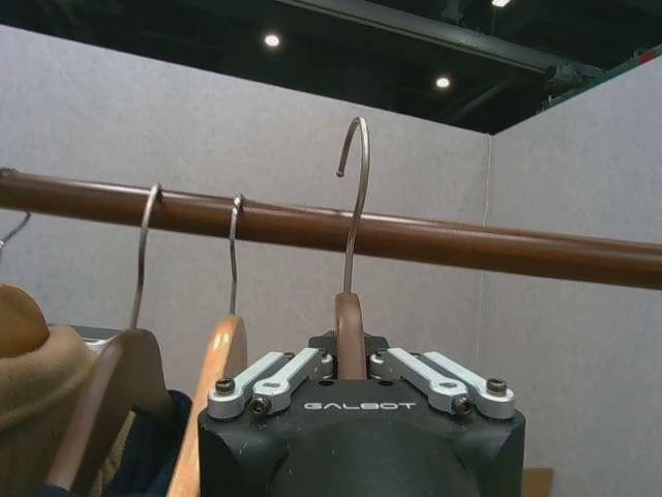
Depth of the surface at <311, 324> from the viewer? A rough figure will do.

The surface at <311, 324> sits about 1.68 meters away.

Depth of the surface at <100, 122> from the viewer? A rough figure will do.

The surface at <100, 122> sits about 1.53 meters away.

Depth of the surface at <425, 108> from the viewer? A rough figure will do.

The surface at <425, 108> sits about 4.38 meters away.

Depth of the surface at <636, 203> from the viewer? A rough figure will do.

The surface at <636, 203> sits about 1.19 meters away.

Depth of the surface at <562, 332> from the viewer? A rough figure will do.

The surface at <562, 332> sits about 1.36 meters away.

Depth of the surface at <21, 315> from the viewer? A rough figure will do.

The surface at <21, 315> sits about 0.26 meters away.

